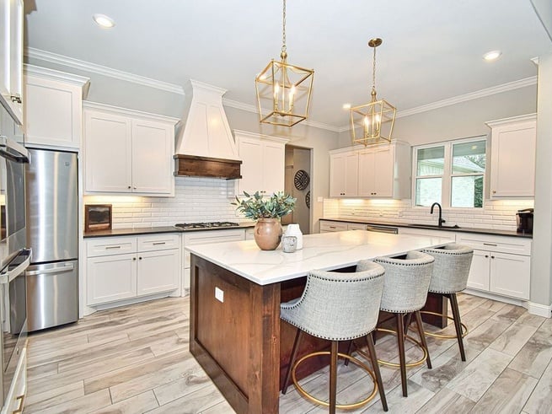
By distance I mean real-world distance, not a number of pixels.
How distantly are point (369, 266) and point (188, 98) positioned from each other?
3.59m

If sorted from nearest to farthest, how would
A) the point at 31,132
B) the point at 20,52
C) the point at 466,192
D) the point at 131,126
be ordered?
the point at 20,52, the point at 31,132, the point at 131,126, the point at 466,192

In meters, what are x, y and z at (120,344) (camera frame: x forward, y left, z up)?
(2.65, 1.39, -1.23)

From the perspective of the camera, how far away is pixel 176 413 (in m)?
1.81

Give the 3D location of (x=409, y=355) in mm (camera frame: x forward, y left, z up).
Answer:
(2456, -1129, -1247)

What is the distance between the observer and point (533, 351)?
8.28ft

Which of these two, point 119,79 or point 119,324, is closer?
point 119,324

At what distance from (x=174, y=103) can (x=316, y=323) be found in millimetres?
3812

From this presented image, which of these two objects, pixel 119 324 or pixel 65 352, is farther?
pixel 119 324

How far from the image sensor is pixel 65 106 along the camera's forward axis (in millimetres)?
2964

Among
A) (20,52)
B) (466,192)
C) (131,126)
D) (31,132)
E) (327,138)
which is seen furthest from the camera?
(327,138)

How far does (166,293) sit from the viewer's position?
3.84 meters

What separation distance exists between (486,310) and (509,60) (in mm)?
2940

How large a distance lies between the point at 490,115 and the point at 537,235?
1.89 metres

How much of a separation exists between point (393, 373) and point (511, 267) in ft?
8.17

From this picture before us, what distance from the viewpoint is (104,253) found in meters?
3.30

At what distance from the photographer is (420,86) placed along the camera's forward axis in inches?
162

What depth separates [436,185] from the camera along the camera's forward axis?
16.2 feet

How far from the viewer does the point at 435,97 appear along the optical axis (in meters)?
4.53

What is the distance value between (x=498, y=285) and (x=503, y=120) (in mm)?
2131

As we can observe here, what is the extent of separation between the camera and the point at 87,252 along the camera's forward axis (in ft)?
10.5

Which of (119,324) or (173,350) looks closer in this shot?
(173,350)

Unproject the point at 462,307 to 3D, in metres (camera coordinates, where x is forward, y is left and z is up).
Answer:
(3.58, -2.29, -1.23)
